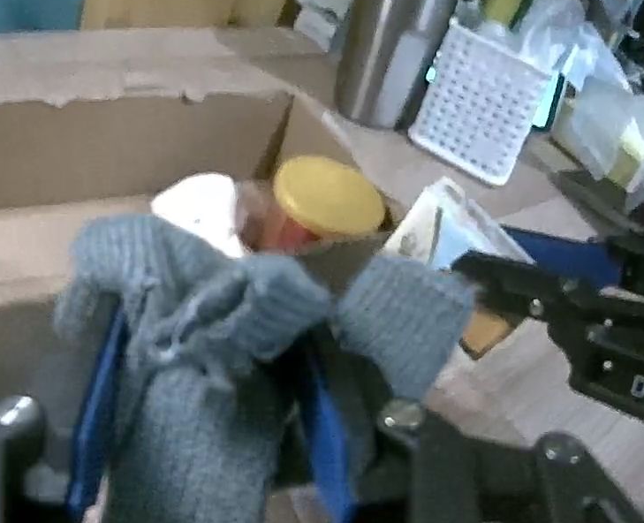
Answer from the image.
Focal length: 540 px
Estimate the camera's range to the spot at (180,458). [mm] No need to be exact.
92
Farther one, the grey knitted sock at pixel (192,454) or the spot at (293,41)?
spot at (293,41)
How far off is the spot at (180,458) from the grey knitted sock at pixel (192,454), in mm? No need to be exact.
2
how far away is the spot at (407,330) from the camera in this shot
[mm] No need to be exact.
124
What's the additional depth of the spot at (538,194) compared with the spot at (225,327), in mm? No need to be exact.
386
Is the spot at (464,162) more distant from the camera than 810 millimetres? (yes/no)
no
